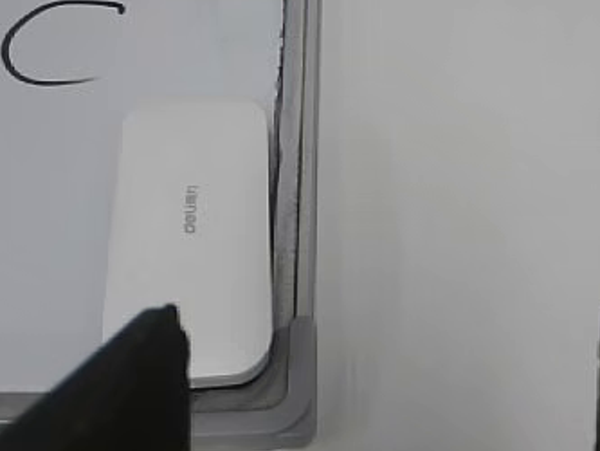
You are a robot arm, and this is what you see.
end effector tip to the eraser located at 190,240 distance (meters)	0.225
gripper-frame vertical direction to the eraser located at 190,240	down
